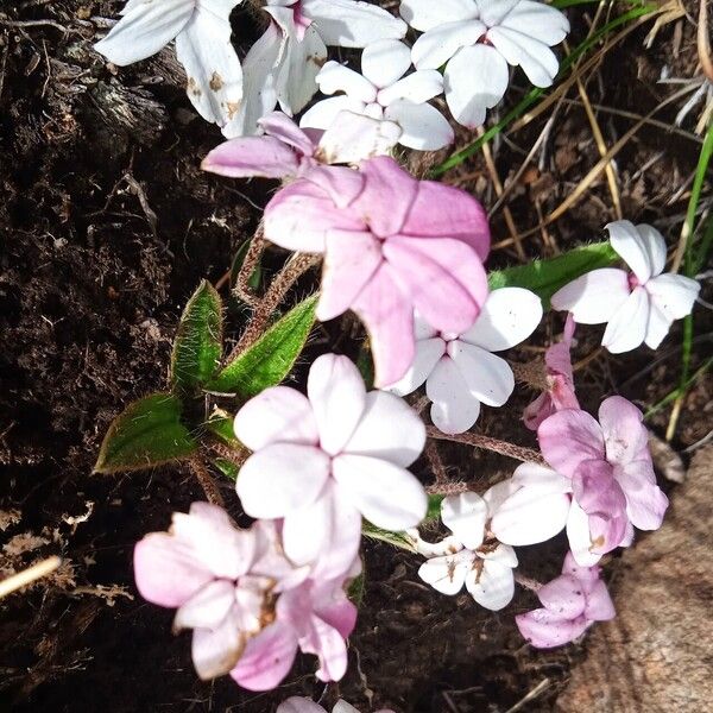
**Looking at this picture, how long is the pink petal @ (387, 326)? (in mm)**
14

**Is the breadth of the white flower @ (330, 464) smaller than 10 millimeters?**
No

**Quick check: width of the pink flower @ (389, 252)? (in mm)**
27

